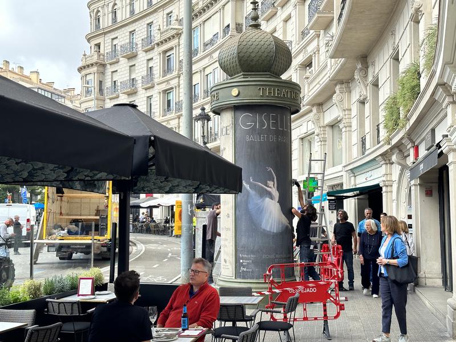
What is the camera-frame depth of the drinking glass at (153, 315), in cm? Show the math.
Edge pixels: (150, 306), (155, 325)
Physical size across the line of sight ≈ 25.4 cm
Apparent size = √((155 − 150)² + (325 − 306)²) = 20 px
Focal length ≈ 610 px
Depth = focal length × physical size ÷ apparent size = 610 × 25.4 ÷ 20 = 774.7 cm
